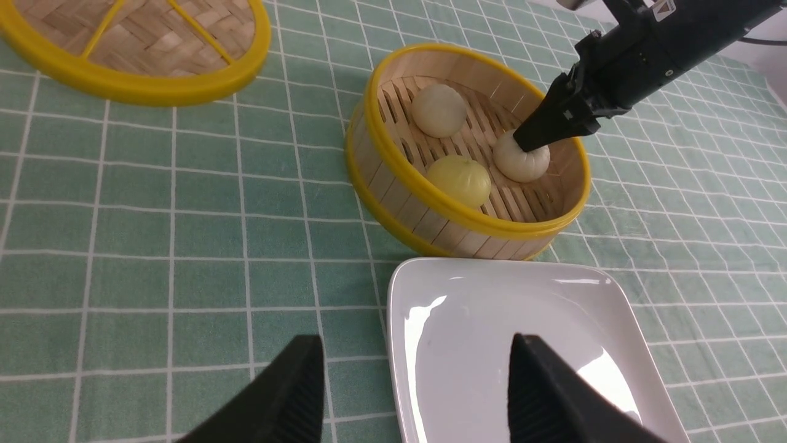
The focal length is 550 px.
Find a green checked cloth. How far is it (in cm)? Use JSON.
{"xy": [195, 245], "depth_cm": 39.4}
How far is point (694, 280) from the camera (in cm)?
59.4
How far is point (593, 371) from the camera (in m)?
0.460
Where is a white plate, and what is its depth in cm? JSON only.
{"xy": [463, 302], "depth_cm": 44.8}
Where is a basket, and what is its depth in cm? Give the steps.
Position in the image: (504, 231)
Endpoints: (369, 81), (554, 236)
Apparent span = sqrt((554 - 369)**2 + (236 - 81)**2) = 241 px
Physical span ~ 20.2 cm
Distance = focal length * physical span / apparent span = 550 * 20.2 / 241 = 46.1 cm
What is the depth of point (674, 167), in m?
0.721
